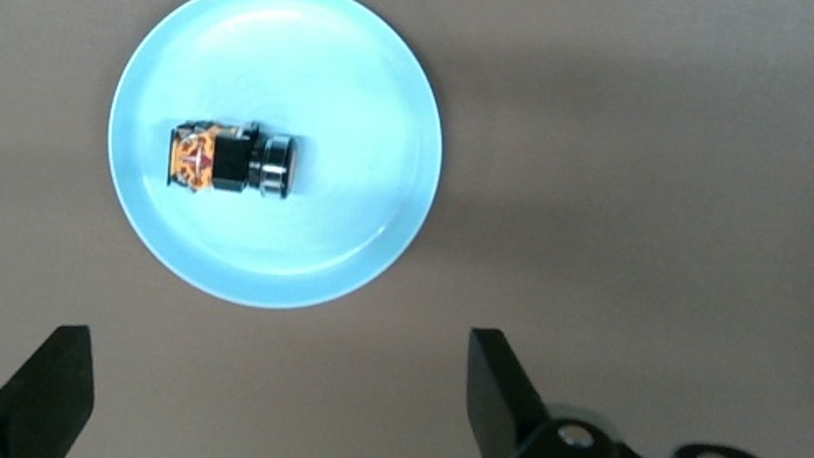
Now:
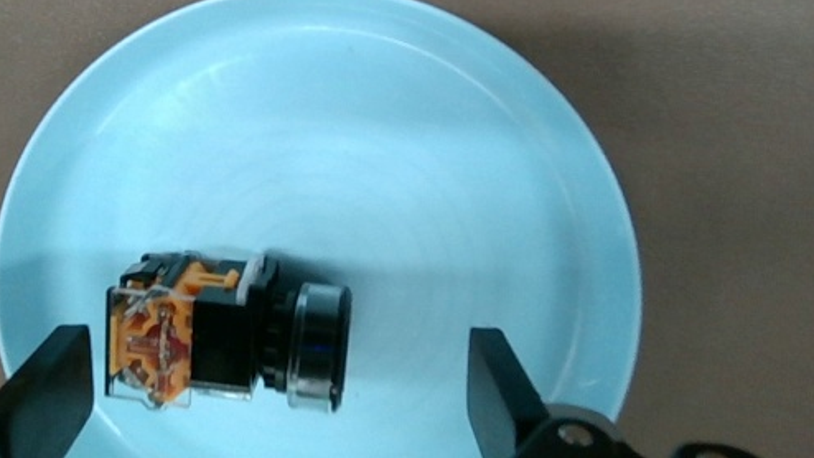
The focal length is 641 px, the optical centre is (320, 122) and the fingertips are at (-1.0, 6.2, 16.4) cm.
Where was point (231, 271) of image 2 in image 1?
[233, 128]
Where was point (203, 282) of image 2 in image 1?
[219, 131]
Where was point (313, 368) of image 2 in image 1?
[273, 175]
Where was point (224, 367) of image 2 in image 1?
[229, 171]
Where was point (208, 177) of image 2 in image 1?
[223, 79]
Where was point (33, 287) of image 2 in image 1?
[129, 134]
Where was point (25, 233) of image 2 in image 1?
[127, 106]
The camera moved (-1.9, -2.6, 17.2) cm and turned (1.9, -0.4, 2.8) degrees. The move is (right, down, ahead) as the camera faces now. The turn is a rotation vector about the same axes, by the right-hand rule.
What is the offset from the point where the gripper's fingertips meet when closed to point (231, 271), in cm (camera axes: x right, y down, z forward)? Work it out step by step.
In image 1: (233, 128)
Lens distortion: small
Without the rotation = (233, 128) rotated by (-1.9, 0.4, -2.8) degrees = (238, 153)
Shift in y = 153 - 271 = -118 px
Pixels from centre = 153 - 122 = 31 px
Depth = (focal length * move down - pixels from centre * move ahead) / shift = (641 * (-2.6) - 31 * 17.2) / (-118) = (-1666.6 - 533.2) / (-118) = -2199.8 / (-118) = 18.6 cm
Right of the camera = (x - centre x) * depth / focal length = (231 - 320) * 18.6 / 641 = -2.6 cm
Down from the camera = (y - centre y) * depth / focal length = (271 - 122) * 18.6 / 641 = 4.3 cm
From the fingertips = (right, down, depth) - fingertips = (-2.6, 4.3, 18.6) - (-1.0, 6.2, 16.4) = (-1.6, -1.9, 2.2) cm
Between the fingers? no
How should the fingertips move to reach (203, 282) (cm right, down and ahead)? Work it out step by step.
In image 1: (219, 131)
Lens distortion: small
Without the rotation = (219, 131) rotated by (-1.9, 0.4, -2.8) degrees = (225, 157)
Shift in y = 157 - 282 = -125 px
Pixels from centre = 157 - 122 = 35 px
Depth = (focal length * move down - pixels from centre * move ahead) / shift = (641 * (-2.6) - 35 * 17.2) / (-125) = (-1666.6 - 602) / (-125) = -2268.6 / (-125) = 18.1 cm
Right of the camera = (x - centre x) * depth / focal length = (203 - 320) * 18.1 / 641 = -3.3 cm
Down from the camera = (y - centre y) * depth / focal length = (282 - 122) * 18.1 / 641 = 4.5 cm
From the fingertips = (right, down, depth) - fingertips = (-3.3, 4.5, 18.1) - (-1.0, 6.2, 16.4) = (-2.3, -1.7, 1.7) cm
Between the fingers? no
